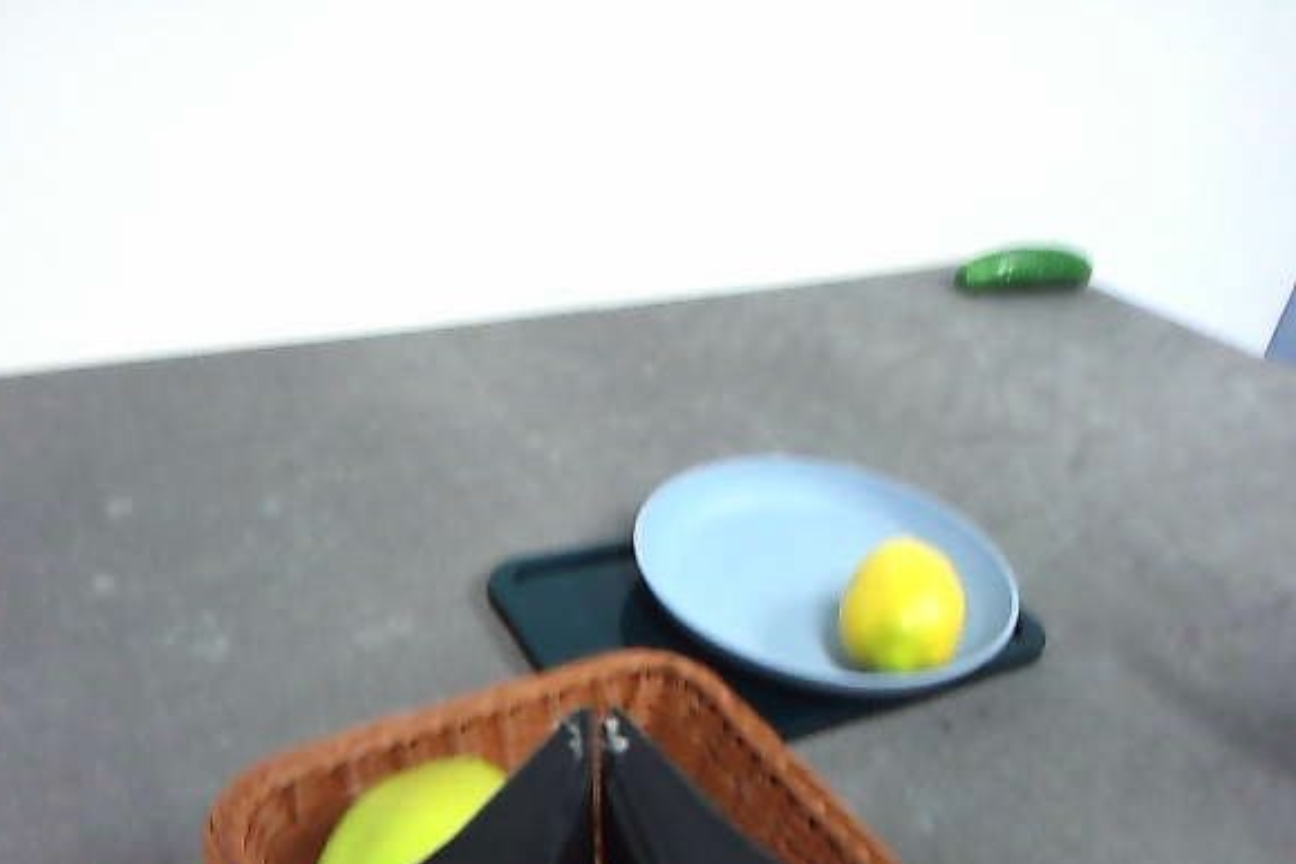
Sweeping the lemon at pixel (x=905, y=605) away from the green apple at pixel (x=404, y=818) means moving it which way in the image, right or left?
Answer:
Right.
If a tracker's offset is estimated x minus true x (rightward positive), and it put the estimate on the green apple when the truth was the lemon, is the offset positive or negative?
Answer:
Negative.
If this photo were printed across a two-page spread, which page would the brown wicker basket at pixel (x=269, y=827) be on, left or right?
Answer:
Left.
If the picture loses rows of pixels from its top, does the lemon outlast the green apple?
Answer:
No.
